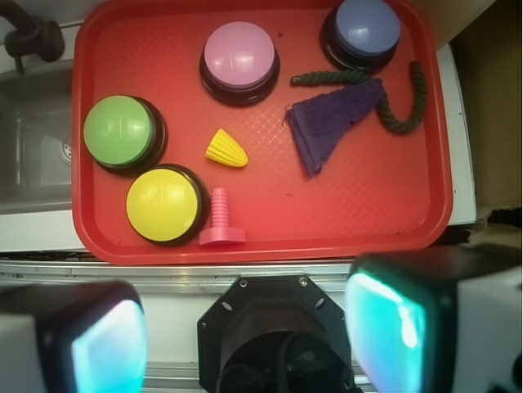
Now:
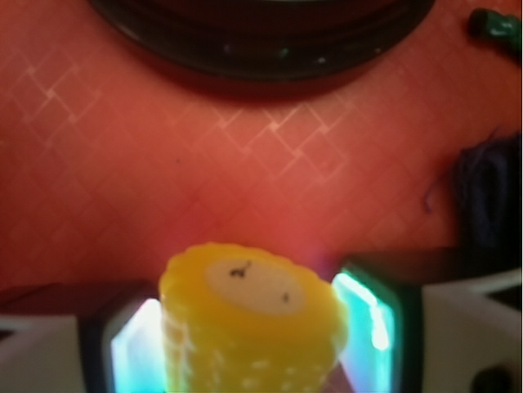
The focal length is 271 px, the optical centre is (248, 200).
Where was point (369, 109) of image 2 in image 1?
[267, 105]
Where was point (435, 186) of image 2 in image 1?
[285, 120]
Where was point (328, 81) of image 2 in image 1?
[257, 101]
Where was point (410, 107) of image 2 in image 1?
[277, 104]
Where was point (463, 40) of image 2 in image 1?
[290, 86]
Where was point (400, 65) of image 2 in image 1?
[273, 95]
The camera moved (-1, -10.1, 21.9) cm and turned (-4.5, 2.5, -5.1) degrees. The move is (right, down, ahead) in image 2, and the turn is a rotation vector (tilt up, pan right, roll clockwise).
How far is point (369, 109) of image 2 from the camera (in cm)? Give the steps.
In image 1: (267, 105)
Lens distortion: small
Corrected for the turn = (267, 105) rotated by (4.5, -2.5, 5.1) degrees = (265, 82)
Shift in x = 265 − 369 = -104 px
Pixels from centre = 265 − 248 = 17 px
Depth = (focal length × move right − pixels from centre × move ahead) ÷ shift = (271 × (-1) − 17 × 21.9) ÷ (-104) = (-271 − 372.3) ÷ (-104) = -643.3 ÷ (-104) = 6.2 cm
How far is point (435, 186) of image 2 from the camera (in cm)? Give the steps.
In image 1: (285, 120)
Lens distortion: too large to triangulate
Depth by eye ≈ 6.3 cm
